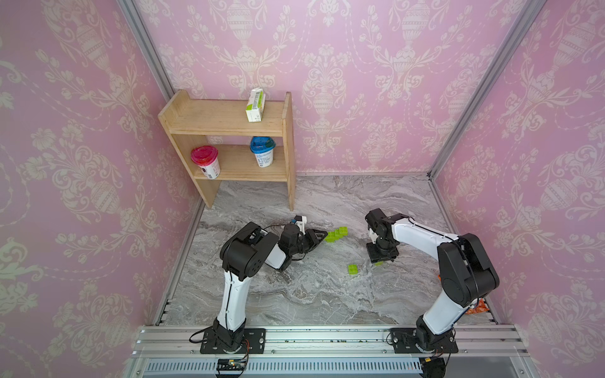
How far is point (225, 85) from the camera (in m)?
0.905
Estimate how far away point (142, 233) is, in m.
0.787
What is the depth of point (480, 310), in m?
0.798
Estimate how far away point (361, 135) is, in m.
1.077
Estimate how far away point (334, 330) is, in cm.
78.7
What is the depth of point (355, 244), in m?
0.969
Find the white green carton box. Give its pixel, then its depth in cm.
(255, 108), 76.2 cm
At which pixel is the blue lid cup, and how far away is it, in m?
(262, 146), 0.889 m
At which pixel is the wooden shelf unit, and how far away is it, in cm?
(214, 141), 110.7 cm
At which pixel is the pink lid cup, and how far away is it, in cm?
(206, 157), 83.8 cm
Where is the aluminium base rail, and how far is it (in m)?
(360, 350), 0.745 m
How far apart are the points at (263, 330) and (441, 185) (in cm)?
105.8
